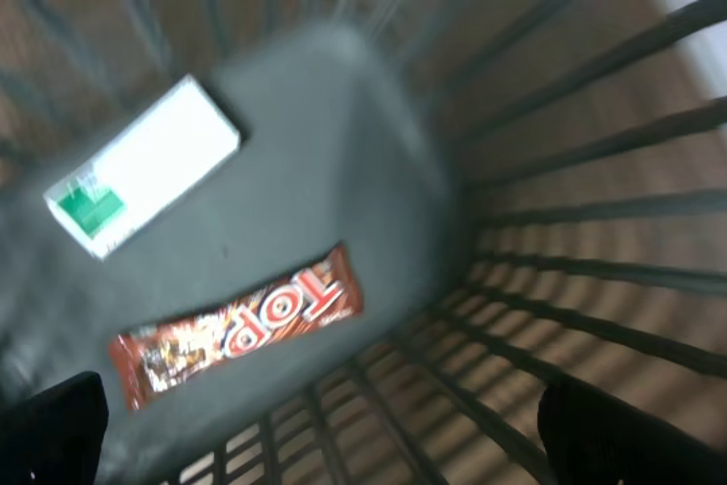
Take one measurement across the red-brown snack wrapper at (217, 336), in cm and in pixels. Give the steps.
True size ≈ 17.9 cm
Endpoints: (120, 376), (354, 280)
Apparent size = √((354 − 120)² + (376 − 280)²) = 253 px
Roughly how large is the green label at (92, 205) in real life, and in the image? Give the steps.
True size ≈ 3.0 cm
Endpoints: (75, 186), (107, 221)
Apparent size = √((107 − 75)² + (221 − 186)²) = 47 px
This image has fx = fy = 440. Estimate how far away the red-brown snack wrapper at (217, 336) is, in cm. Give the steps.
Depth = focal length × true size ÷ apparent size = 440 × 17.9 ÷ 253 = 31.1 cm
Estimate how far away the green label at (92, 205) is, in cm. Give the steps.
Depth = focal length × true size ÷ apparent size = 440 × 3.0 ÷ 47 = 28.1 cm
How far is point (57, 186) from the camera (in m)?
0.29
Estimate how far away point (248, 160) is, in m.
0.32
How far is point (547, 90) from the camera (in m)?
0.22
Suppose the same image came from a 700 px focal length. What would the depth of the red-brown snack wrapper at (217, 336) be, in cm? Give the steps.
Depth = focal length × true size ÷ apparent size = 700 × 17.9 ÷ 253 = 49.5 cm
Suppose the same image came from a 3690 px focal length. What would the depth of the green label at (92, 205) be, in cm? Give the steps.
Depth = focal length × true size ÷ apparent size = 3690 × 3.0 ÷ 47 = 235.5 cm
